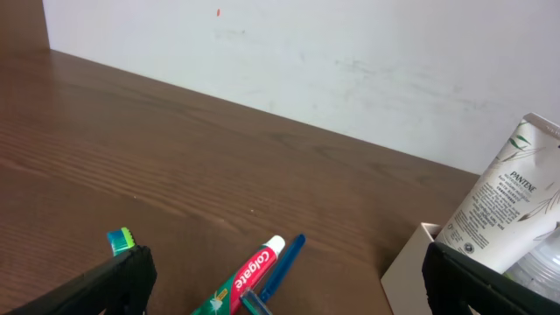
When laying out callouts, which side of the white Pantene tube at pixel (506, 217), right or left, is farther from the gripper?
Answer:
right
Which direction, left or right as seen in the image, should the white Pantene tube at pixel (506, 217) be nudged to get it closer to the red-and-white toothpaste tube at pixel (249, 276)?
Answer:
left
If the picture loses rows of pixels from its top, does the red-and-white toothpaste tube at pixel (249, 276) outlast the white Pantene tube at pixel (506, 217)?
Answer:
yes
